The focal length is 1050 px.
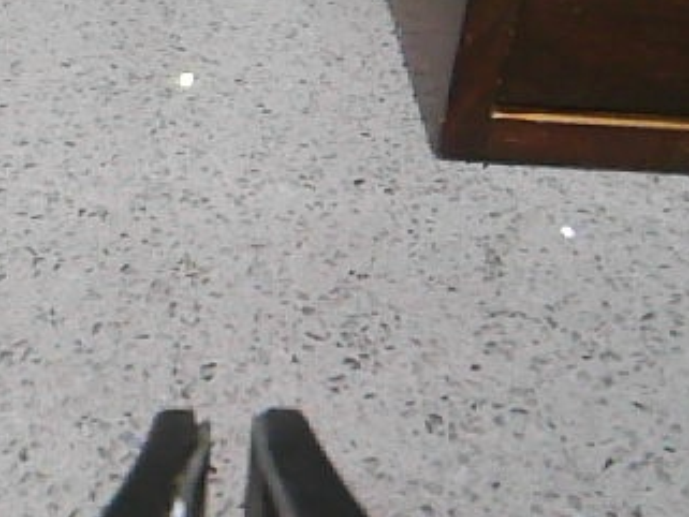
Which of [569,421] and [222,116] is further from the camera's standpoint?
[222,116]

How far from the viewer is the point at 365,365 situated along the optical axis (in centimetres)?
19.7

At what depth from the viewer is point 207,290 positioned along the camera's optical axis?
208mm

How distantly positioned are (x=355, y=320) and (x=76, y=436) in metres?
0.059

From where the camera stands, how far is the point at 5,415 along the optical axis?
17.4 cm

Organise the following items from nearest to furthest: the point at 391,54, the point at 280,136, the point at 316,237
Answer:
the point at 316,237 < the point at 280,136 < the point at 391,54

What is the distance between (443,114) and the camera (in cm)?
25.9

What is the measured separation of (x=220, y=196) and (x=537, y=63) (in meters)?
0.080

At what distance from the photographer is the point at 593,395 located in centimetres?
19.9

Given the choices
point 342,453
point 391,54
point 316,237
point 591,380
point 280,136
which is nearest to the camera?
point 342,453

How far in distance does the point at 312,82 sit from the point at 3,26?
89 mm

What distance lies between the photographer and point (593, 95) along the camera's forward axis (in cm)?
25.5

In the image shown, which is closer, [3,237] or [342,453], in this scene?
[342,453]

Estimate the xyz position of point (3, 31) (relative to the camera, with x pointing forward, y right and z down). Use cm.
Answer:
(28.5, -9.5, -6.3)

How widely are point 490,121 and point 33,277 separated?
116 mm

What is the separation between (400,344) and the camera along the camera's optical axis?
0.667 ft

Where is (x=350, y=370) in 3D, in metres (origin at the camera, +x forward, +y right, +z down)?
(0.195, 0.001, 0.020)

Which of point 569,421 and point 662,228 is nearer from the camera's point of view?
point 569,421

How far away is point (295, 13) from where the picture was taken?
317 millimetres

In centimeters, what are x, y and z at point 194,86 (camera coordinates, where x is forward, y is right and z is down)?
(27.3, -3.9, -4.5)

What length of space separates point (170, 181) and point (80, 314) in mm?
50

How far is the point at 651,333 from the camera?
0.708ft

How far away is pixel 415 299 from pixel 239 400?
46 mm
